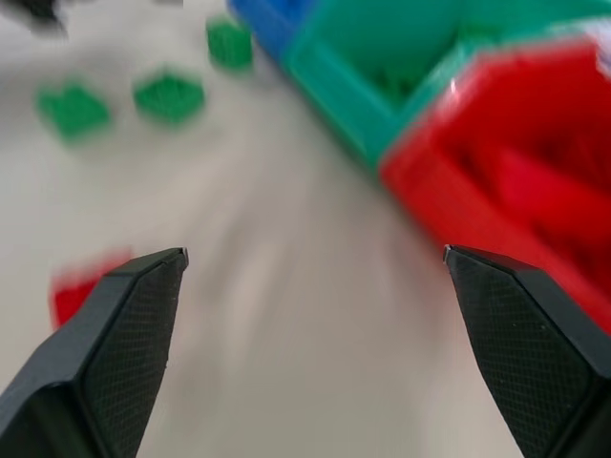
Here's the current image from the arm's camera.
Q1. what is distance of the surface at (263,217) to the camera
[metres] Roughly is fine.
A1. The surface at (263,217) sits about 0.20m away.

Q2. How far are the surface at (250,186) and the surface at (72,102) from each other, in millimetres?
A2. 120mm

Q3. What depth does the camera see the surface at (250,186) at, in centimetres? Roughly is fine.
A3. The surface at (250,186) sits about 21cm away.

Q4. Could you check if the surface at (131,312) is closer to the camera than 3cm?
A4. No

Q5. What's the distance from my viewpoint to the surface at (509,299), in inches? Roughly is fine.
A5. Looks like 3in.

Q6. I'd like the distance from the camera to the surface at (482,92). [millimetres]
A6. 152mm.

